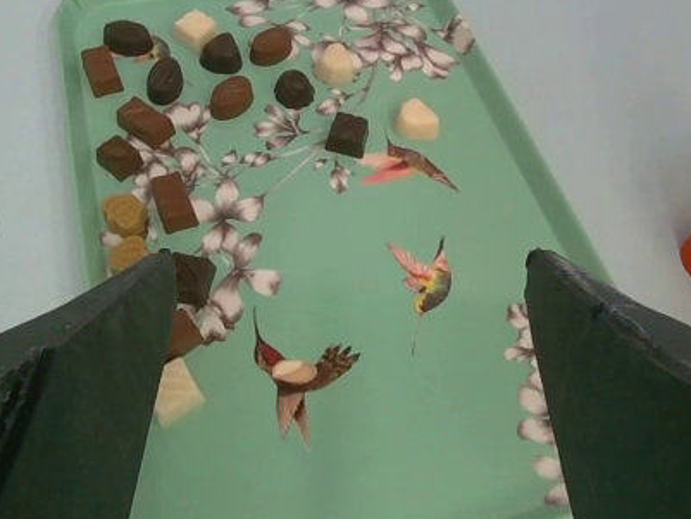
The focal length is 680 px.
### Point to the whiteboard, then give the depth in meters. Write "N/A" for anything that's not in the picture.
N/A

